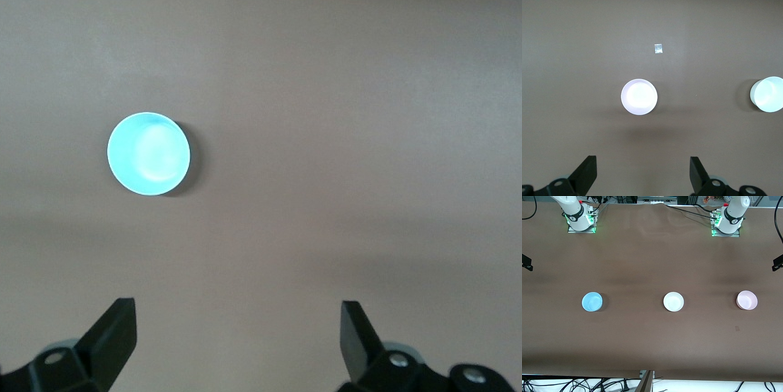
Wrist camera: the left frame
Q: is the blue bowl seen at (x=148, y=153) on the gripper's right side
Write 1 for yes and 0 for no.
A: 0
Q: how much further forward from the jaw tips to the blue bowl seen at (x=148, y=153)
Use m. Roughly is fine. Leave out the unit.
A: 0.39
